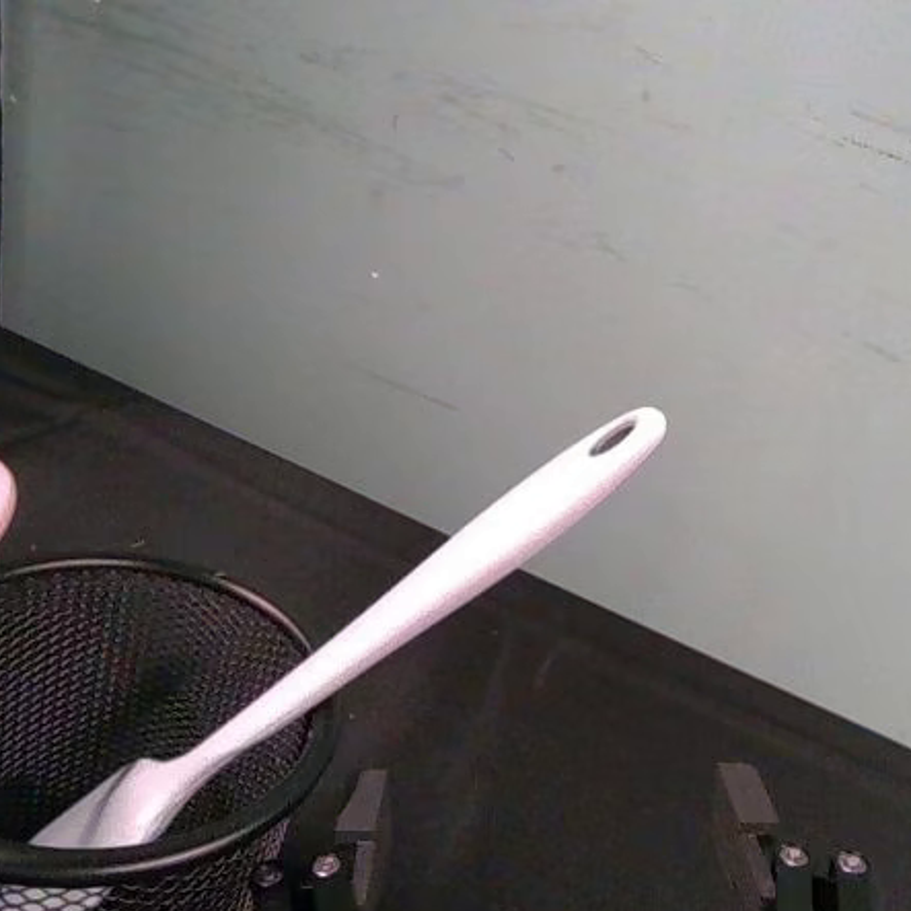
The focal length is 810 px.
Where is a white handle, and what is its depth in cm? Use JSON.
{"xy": [568, 484], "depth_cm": 15.6}
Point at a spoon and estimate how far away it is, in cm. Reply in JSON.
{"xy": [130, 811], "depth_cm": 17.9}
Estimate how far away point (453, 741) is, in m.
0.32
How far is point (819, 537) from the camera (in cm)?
70.2
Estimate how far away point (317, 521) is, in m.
0.41
